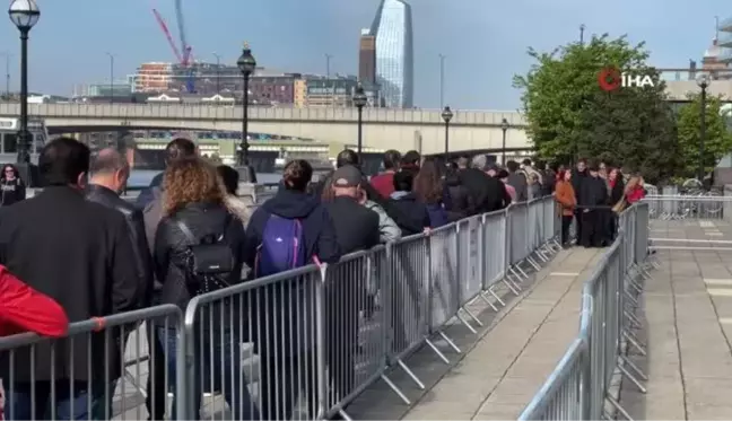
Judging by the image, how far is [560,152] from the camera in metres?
67.3

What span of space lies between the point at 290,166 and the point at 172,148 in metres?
0.82

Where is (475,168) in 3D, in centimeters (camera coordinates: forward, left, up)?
(1873, -162, 62)

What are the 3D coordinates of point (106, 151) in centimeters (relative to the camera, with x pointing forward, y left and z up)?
(699, 143, 32)

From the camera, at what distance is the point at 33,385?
185 inches

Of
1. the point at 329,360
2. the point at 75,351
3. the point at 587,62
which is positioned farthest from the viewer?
the point at 587,62

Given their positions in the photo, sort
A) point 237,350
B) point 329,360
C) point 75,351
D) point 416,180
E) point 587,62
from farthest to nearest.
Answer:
point 587,62, point 416,180, point 329,360, point 237,350, point 75,351

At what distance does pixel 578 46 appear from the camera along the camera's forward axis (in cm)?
7094

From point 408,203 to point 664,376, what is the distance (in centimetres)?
291

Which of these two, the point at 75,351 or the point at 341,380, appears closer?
the point at 75,351

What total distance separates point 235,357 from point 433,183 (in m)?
7.61

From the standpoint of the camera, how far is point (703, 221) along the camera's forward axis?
37094 mm

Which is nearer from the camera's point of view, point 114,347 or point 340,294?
point 114,347

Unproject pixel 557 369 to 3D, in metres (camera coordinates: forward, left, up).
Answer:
(4.79, -0.73, -0.60)

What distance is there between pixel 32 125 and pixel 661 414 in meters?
56.2

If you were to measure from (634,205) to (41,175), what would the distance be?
13.7m

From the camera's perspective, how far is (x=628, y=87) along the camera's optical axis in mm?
58750

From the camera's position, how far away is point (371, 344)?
9.00m

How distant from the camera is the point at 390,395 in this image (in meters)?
9.47

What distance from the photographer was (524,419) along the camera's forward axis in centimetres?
376

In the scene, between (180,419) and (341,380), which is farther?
(341,380)

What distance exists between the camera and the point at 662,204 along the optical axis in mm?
36719

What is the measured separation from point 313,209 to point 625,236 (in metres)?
7.46
